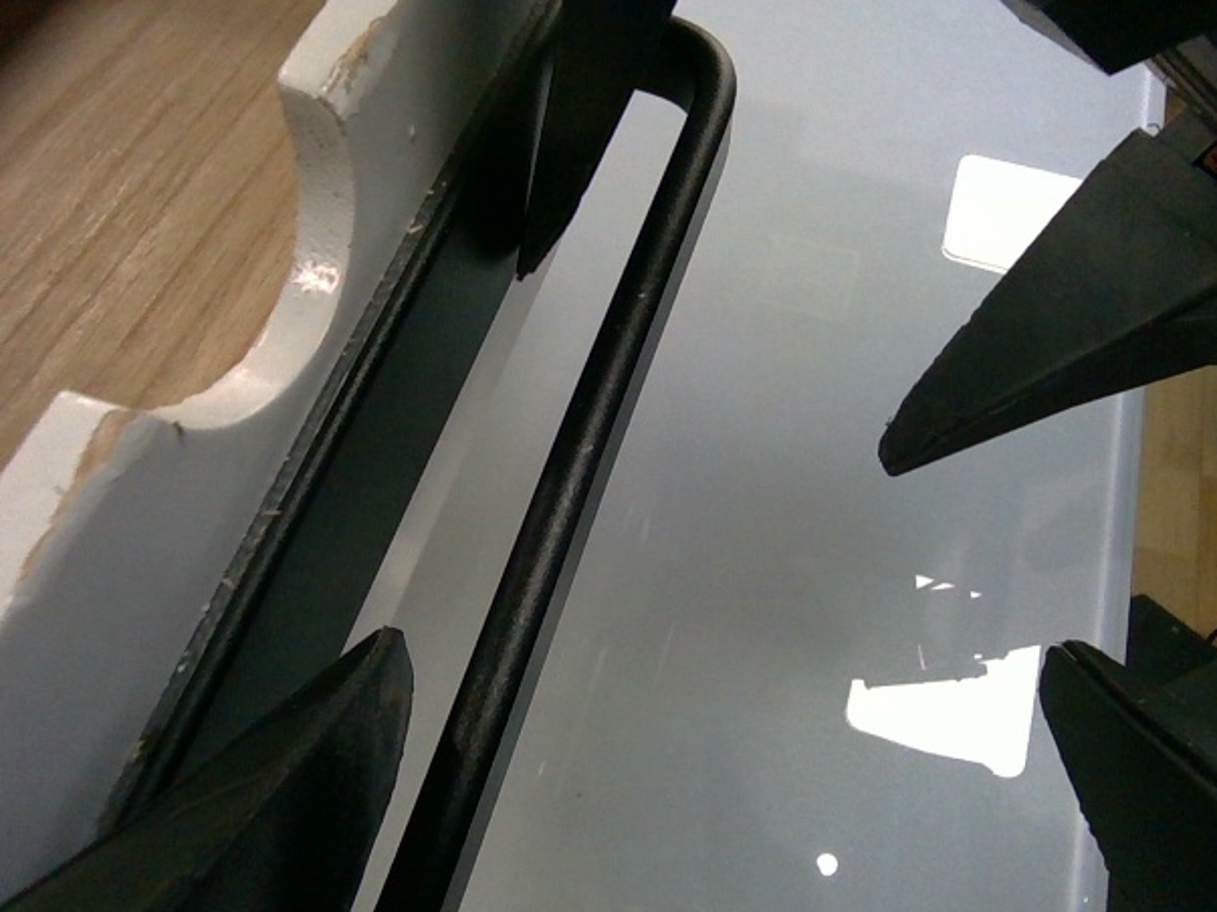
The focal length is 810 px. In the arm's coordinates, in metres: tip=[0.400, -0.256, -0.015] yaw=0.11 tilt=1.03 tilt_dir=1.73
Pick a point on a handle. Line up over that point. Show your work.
Handle: at (586, 444)
Spot straight below the gripper: (708, 821)
Offset right in the image ≈ -0.015 m
Offset up in the image ≈ 0.024 m
Image right, in the arm's axes = (cos(yaw), sin(yaw)) = (cos(0.11), sin(0.11)) = (0.994, 0.110)
Image up, in the arm's axes = (-sin(yaw), cos(yaw)) = (-0.110, 0.994)
Move = offset right × image right + offset up × image up = -0.015 × (0.994, 0.110) + 0.024 × (-0.110, 0.994) = (-0.018, 0.022) m
Goal = tip + move = (0.400, -0.256) + (-0.018, 0.022) = (0.382, -0.234) m
Distance to move = √((-0.018)² + 0.022²) = 0.028 m
Lined up before the move (within 0.02 m)? 0.028 ≥ 0.02, so no
